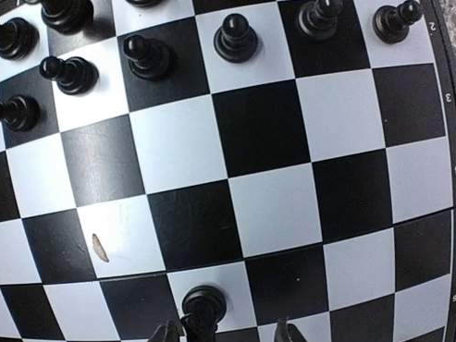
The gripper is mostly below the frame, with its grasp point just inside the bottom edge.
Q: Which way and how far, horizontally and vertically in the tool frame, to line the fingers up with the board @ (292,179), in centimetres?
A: It's 2.4 centimetres right and 3.7 centimetres up in the gripper's frame.
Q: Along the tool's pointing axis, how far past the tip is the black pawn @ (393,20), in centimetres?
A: Approx. 5.2 centimetres.
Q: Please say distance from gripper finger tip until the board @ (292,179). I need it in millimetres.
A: Roughly 61 millimetres.
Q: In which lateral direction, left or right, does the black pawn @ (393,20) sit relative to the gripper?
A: Easy: right.
